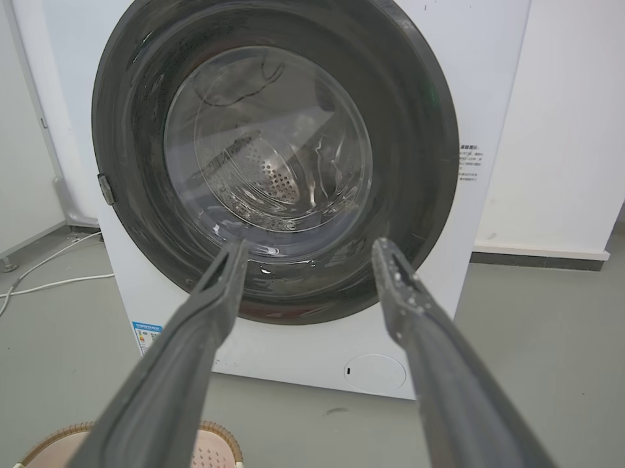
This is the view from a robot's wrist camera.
range to the spot at <314, 101>: 410 mm
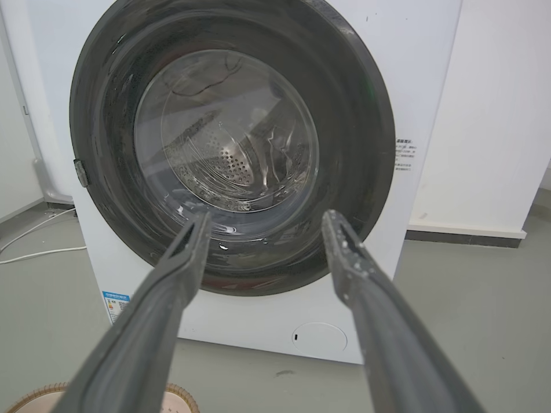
range to the spot at <522, 348>: 720 mm
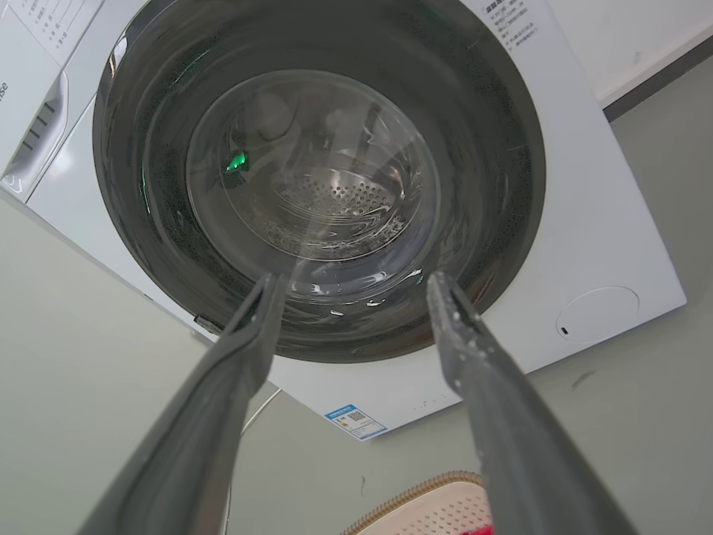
range to the spot at <308, 323>: 533 mm
